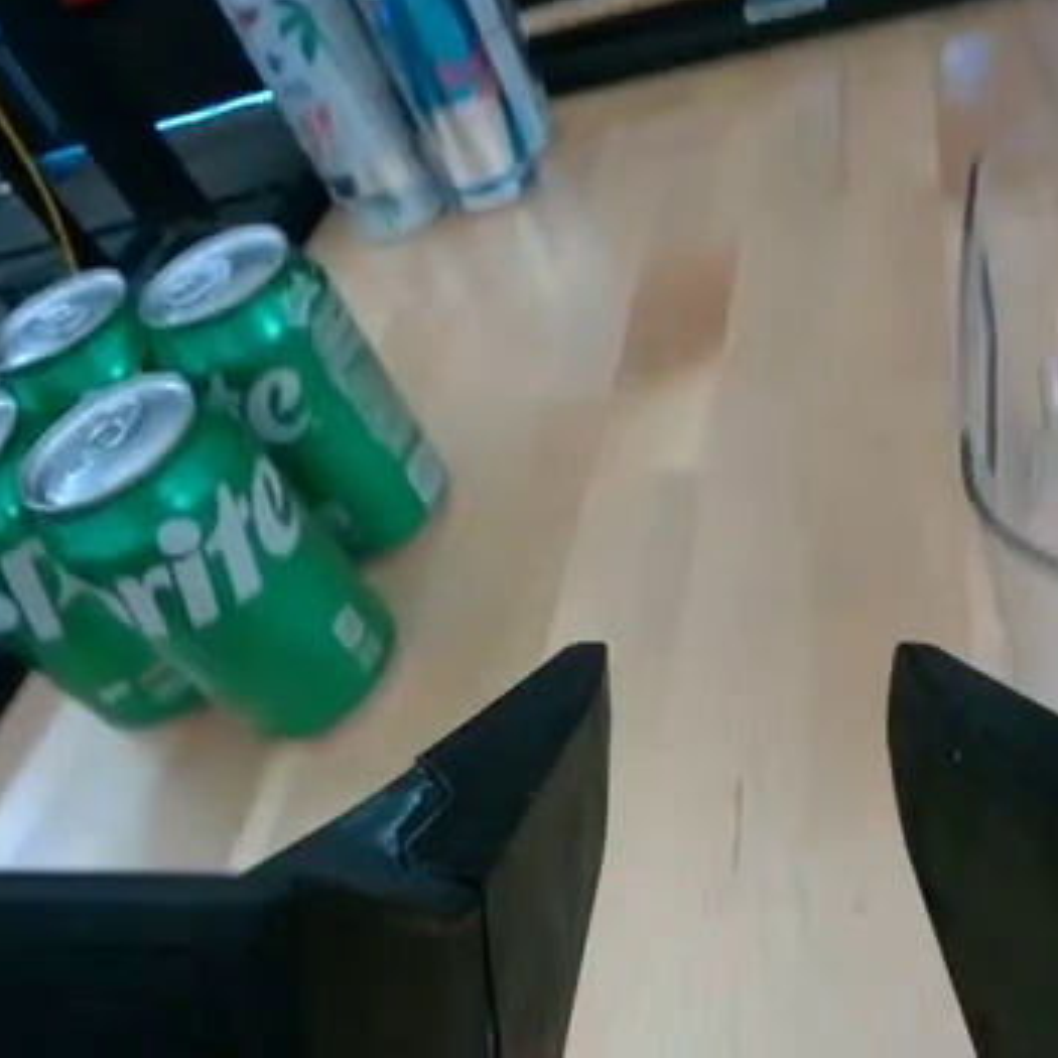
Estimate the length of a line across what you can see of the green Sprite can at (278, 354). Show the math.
Actual span ~ 12.9 cm
Endpoints: (180, 256), (434, 510)
Span in the image = sqrt((434 - 180)**2 + (510 - 256)**2) = 359 px
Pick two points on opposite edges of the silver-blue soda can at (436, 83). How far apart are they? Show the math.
Actual span ~ 4.9 cm
Endpoints: (406, 97), (489, 59)
Span in the image = sqrt((489 - 406)**2 + (97 - 59)**2) = 91 px
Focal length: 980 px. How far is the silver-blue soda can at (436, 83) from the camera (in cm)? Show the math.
Depth = focal length * actual span / span in the image = 980 * 4.9 / 91 = 52.8 cm
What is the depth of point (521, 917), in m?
0.07
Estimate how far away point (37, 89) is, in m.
2.00
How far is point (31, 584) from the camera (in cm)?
30.6
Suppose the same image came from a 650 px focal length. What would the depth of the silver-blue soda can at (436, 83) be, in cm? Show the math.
Depth = focal length * actual span / span in the image = 650 * 4.9 / 91 = 35.0 cm
